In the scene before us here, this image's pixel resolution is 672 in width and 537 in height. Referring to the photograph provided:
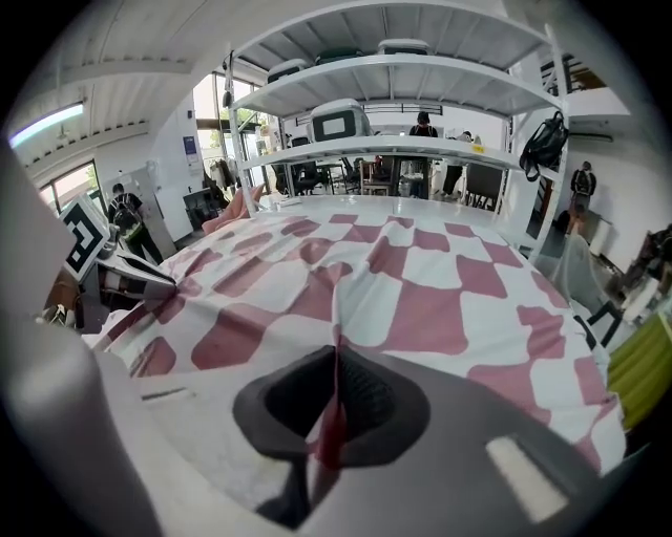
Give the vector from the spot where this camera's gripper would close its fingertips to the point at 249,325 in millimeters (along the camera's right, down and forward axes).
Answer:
(-97, 16, 63)

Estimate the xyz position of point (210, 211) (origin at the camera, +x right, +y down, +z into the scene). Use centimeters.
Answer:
(-307.8, -138.3, 315.5)

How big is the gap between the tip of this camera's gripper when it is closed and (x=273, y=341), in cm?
8.2

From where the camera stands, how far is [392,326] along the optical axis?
16.4 cm

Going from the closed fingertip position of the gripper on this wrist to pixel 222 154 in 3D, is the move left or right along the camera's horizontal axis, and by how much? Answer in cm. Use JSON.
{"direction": "left", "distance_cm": 328.2}

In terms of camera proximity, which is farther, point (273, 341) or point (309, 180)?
point (309, 180)

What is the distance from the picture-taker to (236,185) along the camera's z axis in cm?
384.2

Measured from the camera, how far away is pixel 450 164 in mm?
2825

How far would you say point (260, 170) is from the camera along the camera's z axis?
16.440 ft

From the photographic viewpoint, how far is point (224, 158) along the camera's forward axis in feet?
11.171

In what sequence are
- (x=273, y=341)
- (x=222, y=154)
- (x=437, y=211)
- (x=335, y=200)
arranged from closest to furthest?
(x=273, y=341)
(x=437, y=211)
(x=335, y=200)
(x=222, y=154)

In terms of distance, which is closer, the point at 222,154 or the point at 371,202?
the point at 371,202

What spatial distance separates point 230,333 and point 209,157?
530.5 cm

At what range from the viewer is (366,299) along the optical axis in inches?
7.91

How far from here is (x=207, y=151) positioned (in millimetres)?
2924

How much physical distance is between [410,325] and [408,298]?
0.146ft

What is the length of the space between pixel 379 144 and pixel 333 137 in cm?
28.0

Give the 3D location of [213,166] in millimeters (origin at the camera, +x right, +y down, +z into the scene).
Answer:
(-3237, -2685, 3124)

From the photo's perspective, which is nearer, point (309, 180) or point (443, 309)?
point (443, 309)

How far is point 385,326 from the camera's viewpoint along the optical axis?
0.165m

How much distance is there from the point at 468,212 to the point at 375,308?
4.246 feet

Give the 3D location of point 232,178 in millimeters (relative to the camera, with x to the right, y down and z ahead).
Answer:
(-2864, -2459, 3573)

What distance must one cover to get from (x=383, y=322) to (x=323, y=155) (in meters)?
1.406

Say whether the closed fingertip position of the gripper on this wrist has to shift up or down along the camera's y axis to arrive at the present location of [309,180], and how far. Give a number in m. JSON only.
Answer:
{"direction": "up", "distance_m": 1.589}

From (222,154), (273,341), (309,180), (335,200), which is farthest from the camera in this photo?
(222,154)

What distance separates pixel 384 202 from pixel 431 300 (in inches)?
41.15

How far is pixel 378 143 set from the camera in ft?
2.020
